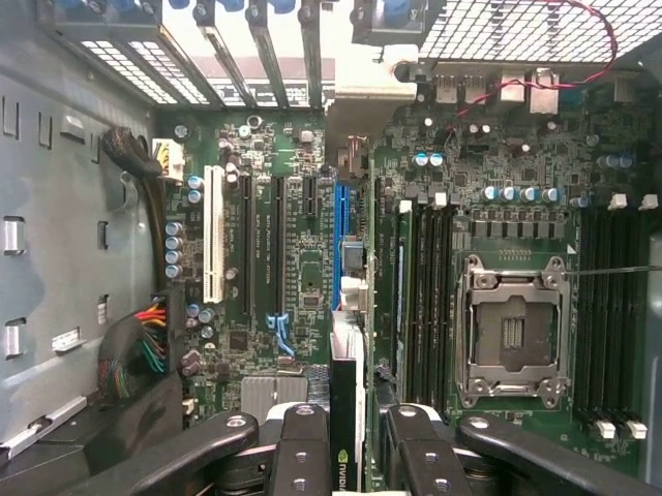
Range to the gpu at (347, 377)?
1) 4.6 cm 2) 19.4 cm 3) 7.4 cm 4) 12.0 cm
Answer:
4
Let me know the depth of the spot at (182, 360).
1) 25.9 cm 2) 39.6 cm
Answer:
1
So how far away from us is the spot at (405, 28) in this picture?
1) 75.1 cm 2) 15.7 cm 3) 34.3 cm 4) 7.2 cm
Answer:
2
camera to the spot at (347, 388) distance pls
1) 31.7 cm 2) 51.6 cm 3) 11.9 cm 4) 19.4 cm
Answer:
3
